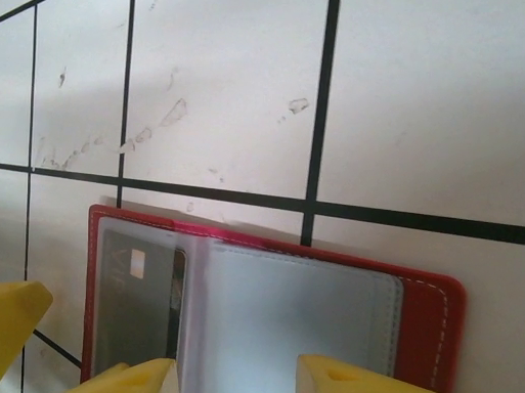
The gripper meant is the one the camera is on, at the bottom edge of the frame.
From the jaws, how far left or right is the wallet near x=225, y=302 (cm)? Should be 0.3cm left.
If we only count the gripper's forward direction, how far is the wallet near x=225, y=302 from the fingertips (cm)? 4.3cm more.
